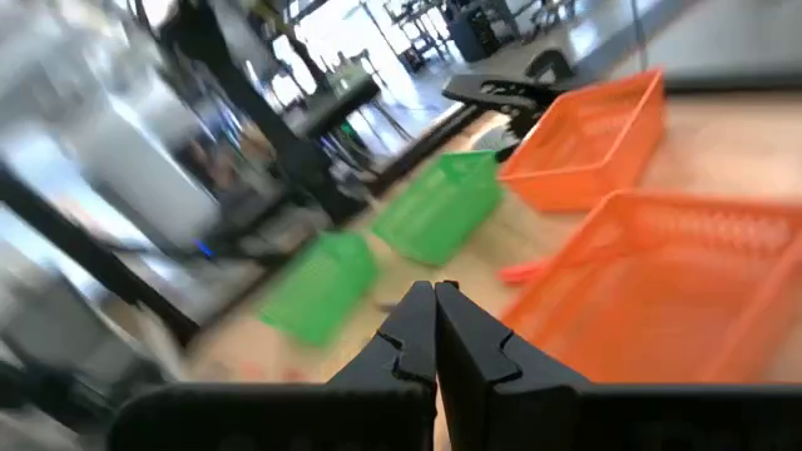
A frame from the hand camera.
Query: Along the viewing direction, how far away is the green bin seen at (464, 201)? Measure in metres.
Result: I'd say 0.446 m.
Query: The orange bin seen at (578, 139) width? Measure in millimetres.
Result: About 165 mm.
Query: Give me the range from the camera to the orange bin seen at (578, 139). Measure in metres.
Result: I'd estimate 0.460 m.
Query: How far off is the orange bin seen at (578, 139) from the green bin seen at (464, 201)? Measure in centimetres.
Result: That's roughly 15.1 cm.
